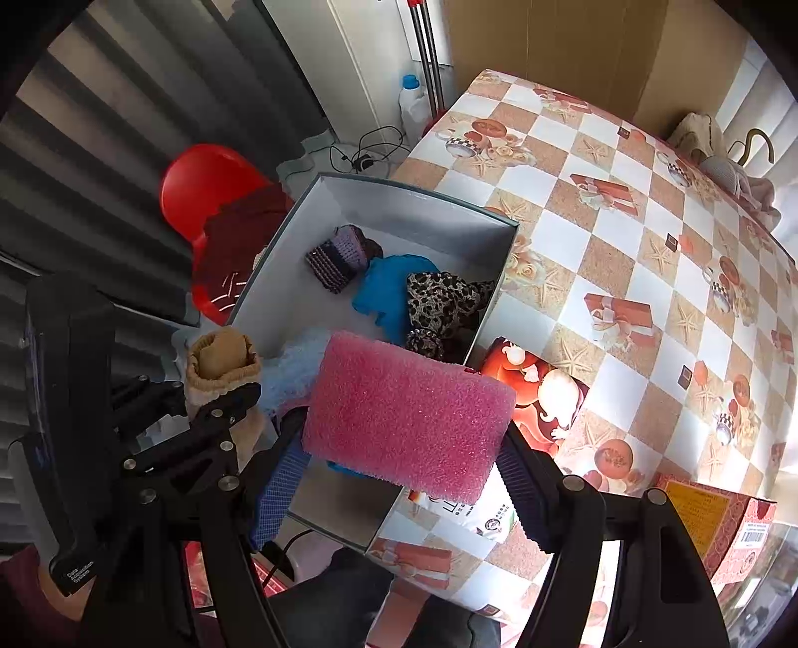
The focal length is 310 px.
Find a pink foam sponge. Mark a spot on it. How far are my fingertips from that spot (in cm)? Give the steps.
Where the fingertips would meet: pixel (404, 425), depth ≈ 12.9 cm
Pink foam sponge: pixel (394, 414), depth ≈ 10.3 cm
Ahead = object depth − fingertip depth = 10.3 − 12.9 = -2.6 cm
Right of the fingertips ≈ -0.4 cm
Down from the fingertips ≈ -1.1 cm
Straight-line distance = √(ahead² + right² + down²) = √((-2.6)² + (-0.4)² + (-1.1)²) = 2.9 cm
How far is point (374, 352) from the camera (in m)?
0.107
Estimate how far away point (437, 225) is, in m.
0.282
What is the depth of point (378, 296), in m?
0.258
